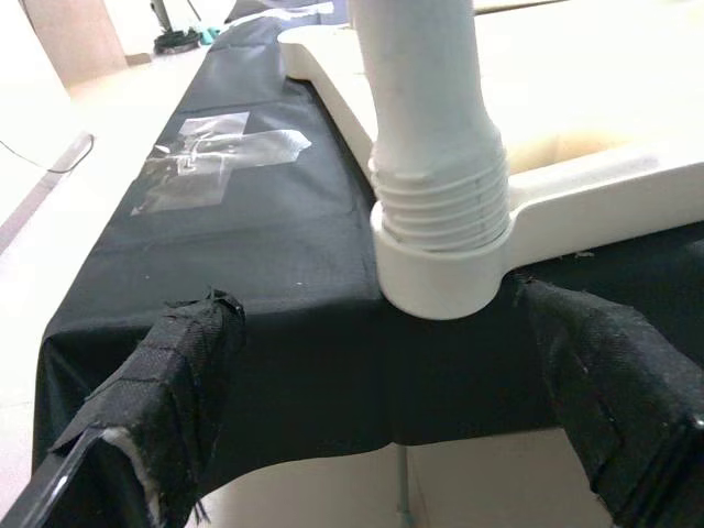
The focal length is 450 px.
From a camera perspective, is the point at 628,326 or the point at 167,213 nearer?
the point at 628,326

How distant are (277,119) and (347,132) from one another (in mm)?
91

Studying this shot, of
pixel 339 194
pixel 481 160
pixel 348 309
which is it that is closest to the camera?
pixel 481 160

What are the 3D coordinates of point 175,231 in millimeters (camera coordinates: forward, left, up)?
(281, 111, 23)

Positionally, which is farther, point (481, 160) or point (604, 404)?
point (481, 160)

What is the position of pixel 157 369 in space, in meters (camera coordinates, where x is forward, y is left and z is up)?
(0.070, 0.031, -0.016)

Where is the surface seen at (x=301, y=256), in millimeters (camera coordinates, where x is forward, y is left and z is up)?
(246, 28, 6)

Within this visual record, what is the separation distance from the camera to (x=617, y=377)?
0.233ft

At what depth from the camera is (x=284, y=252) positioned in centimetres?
25.1

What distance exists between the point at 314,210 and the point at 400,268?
10.4 cm

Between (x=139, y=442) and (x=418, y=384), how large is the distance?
7.10 inches

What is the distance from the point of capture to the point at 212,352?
0.083m

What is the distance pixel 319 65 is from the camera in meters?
0.388

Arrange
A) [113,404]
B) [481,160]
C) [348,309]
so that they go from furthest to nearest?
[348,309]
[481,160]
[113,404]

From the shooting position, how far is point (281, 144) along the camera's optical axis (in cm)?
35.7

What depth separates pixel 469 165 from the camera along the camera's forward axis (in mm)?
161

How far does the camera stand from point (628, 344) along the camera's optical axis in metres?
0.071

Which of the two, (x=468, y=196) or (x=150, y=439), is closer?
(x=150, y=439)

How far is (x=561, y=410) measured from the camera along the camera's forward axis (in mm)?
91

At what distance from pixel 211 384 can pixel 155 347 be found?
13 millimetres

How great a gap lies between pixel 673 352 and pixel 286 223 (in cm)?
22.6

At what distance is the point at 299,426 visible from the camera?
0.789ft

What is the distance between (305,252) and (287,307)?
0.132ft
